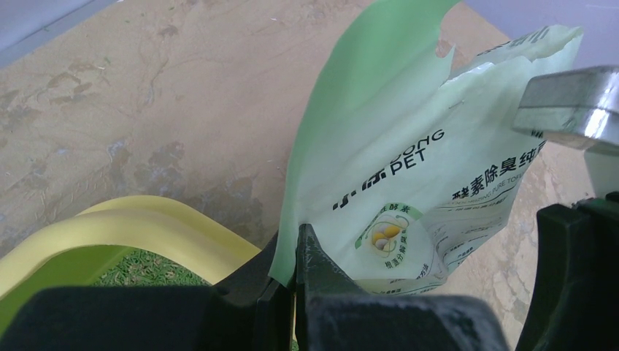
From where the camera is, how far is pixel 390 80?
0.12 meters

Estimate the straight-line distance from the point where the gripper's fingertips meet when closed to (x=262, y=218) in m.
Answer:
0.19

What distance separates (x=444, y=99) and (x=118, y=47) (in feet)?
1.22

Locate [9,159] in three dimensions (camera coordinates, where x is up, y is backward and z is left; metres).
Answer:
(0.018, -0.294, 0.288)

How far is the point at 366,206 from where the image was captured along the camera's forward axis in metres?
0.17

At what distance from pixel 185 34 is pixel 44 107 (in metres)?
0.17

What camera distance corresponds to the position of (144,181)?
1.039 feet

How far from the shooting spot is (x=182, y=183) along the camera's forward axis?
32.5 cm

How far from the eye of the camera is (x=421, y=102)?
0.14 meters

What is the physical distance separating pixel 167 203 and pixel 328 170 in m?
0.15

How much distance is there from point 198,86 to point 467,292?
396mm

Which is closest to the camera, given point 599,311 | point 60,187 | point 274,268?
point 274,268

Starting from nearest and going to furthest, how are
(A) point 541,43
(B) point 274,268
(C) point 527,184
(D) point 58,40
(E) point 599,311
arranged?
1. (B) point 274,268
2. (E) point 599,311
3. (A) point 541,43
4. (D) point 58,40
5. (C) point 527,184

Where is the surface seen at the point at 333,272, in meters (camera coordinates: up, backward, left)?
(-0.026, -0.087, -0.005)

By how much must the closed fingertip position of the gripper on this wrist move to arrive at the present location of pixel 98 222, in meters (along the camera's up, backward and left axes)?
(0.004, -0.003, 0.098)

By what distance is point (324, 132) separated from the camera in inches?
4.47

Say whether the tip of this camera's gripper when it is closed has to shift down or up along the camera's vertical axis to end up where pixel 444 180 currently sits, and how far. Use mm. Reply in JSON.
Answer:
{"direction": "up", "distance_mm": 24}

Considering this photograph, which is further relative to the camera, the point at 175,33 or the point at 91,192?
the point at 175,33

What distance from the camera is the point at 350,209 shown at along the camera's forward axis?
160mm

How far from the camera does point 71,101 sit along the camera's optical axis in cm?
32.5

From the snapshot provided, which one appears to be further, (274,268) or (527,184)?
(527,184)

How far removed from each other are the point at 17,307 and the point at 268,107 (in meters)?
0.28

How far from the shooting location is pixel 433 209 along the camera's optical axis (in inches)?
7.29

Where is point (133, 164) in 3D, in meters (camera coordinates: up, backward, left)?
(0.014, -0.319, 0.185)

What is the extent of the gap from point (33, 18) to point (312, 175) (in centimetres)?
41.9

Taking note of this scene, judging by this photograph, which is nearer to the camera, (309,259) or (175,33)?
(309,259)

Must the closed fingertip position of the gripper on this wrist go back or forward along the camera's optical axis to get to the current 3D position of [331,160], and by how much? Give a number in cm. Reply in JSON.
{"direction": "back", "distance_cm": 2.0}
